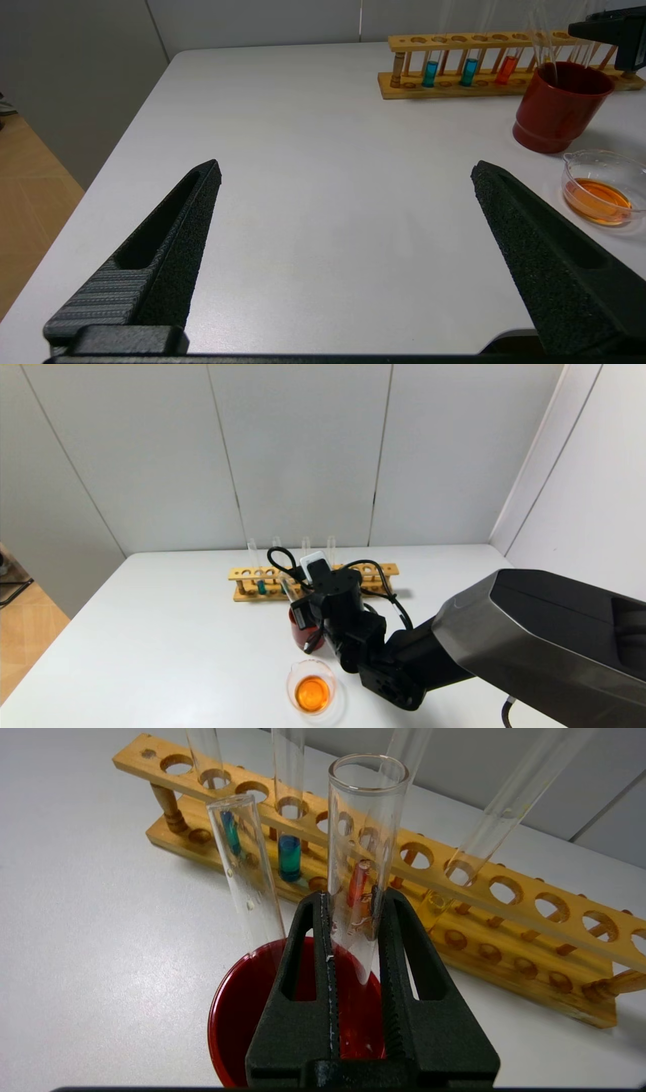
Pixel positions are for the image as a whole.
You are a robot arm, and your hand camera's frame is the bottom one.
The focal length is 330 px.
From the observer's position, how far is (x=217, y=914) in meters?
0.27

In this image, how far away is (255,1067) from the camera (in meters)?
0.08

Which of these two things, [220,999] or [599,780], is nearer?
[220,999]

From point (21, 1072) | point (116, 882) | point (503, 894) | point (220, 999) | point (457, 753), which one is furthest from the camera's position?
point (457, 753)

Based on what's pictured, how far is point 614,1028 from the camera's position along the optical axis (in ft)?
0.85

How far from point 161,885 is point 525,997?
31.3cm

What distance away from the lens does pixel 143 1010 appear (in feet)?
0.72

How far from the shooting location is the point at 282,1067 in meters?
0.08

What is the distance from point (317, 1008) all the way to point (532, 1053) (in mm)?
229

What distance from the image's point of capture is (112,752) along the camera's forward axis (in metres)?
0.36

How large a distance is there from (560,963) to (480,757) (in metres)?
0.22

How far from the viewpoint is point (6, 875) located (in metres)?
0.26

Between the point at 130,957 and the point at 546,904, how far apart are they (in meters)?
0.37

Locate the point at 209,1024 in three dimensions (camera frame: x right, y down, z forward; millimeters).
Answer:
(-49, 47, 139)

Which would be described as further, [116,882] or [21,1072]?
[116,882]

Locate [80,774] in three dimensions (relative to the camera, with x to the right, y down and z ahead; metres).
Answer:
(-0.251, -0.143, 0.334)

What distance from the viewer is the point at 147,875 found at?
279 millimetres
